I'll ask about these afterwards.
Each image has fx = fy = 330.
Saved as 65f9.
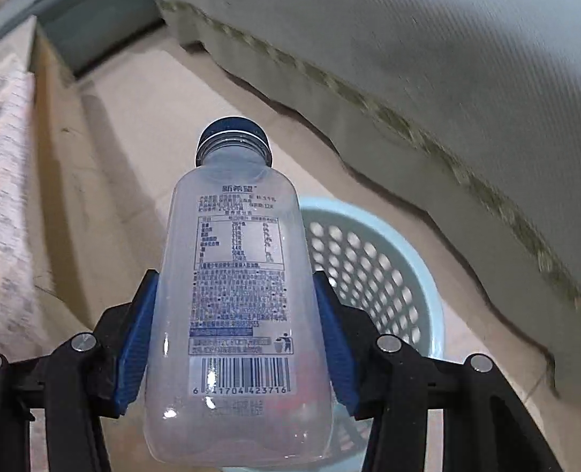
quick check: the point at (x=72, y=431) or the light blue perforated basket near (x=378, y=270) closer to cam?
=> The point at (x=72, y=431), by the look of it.
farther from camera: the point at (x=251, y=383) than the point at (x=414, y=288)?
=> no
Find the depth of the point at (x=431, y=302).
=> Close to 0.264 m.
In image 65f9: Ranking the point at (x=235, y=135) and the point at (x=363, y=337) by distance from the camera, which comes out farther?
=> Looks like the point at (x=235, y=135).
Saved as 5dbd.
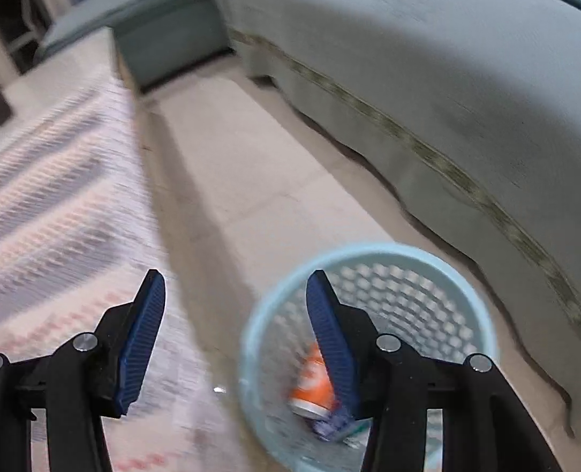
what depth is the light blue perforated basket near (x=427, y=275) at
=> About 0.368 m from the camera.
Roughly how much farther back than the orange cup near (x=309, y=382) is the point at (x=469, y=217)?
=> About 0.111 m further away.
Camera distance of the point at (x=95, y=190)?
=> Depth: 0.296 m.
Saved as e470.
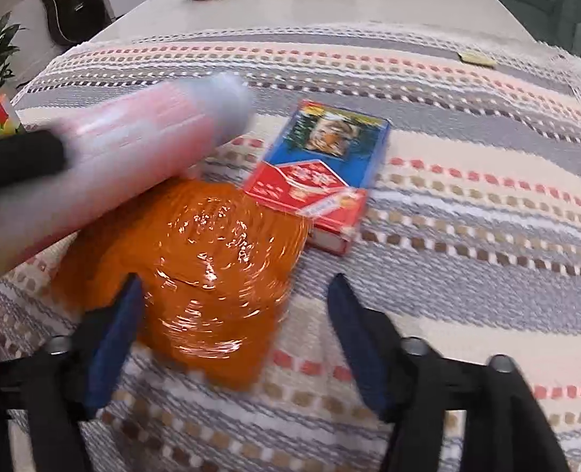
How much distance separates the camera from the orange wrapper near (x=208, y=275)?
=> Roughly 0.122 m.
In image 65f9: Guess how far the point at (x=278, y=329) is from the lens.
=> Close to 0.093 m.
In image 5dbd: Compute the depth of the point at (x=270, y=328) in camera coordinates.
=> Looks like 0.361 m.
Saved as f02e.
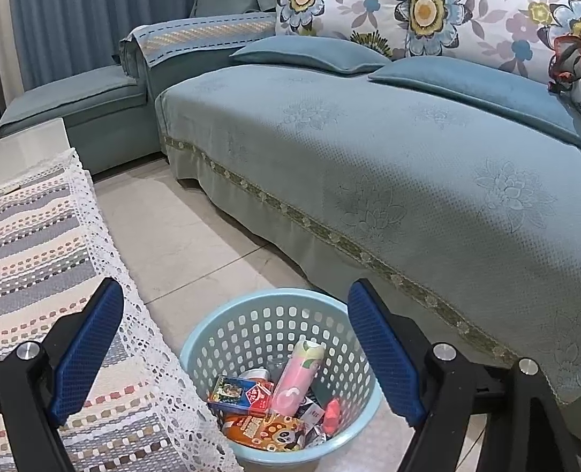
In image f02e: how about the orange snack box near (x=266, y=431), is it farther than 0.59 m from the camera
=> no
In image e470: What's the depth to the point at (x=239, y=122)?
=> Looks like 0.166 m.
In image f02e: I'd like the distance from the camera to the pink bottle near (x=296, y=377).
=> The pink bottle near (x=296, y=377) sits about 0.487 m away.
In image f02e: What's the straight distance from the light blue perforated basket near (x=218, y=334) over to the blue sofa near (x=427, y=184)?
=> Best guess: 0.392 m.
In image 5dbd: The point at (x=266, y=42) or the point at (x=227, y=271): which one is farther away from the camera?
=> That would be the point at (x=266, y=42).
